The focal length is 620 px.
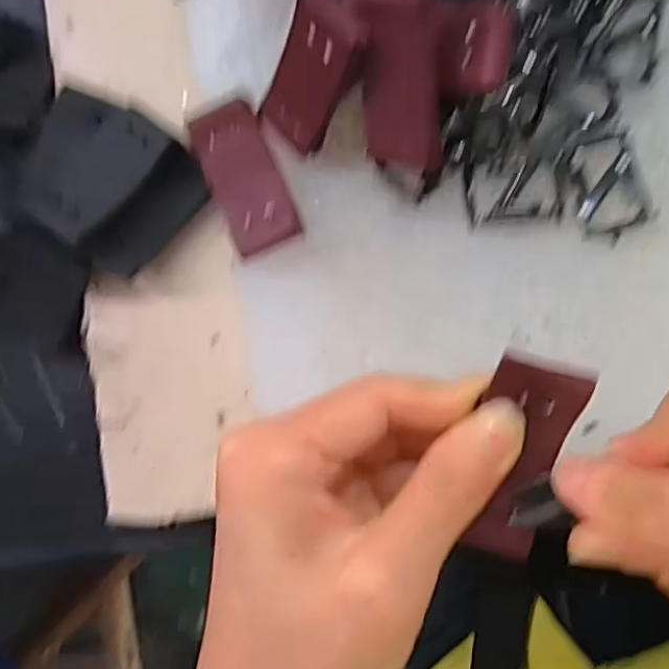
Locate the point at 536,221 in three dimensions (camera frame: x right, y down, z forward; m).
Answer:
(0.081, -0.046, 0.236)

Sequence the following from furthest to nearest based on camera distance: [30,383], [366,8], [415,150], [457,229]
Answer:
1. [30,383]
2. [457,229]
3. [415,150]
4. [366,8]

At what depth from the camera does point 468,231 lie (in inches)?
9.54

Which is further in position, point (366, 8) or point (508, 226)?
point (508, 226)

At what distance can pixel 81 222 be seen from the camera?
25.8cm

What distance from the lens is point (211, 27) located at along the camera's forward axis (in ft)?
0.858

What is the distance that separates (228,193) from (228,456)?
0.392 feet

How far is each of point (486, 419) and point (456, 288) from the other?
8.6cm

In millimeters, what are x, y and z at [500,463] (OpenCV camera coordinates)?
(47, 35, 171)

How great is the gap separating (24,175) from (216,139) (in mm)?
80

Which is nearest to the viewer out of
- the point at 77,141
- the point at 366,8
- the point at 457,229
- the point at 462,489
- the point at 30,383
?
the point at 462,489

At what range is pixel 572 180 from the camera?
0.230 meters

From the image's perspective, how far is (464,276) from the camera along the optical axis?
0.802 ft

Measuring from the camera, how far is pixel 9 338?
32.4 centimetres

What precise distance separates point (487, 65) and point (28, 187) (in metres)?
0.188

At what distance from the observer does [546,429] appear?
0.172 meters

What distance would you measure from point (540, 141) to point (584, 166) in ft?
0.066

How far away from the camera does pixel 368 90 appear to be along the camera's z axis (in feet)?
0.711

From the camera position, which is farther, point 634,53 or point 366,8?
point 634,53

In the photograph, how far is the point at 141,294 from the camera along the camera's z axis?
290mm

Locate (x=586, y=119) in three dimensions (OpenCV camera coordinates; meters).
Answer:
(0.100, -0.085, 0.226)

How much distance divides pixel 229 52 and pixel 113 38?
0.239ft

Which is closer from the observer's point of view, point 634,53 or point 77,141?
point 634,53
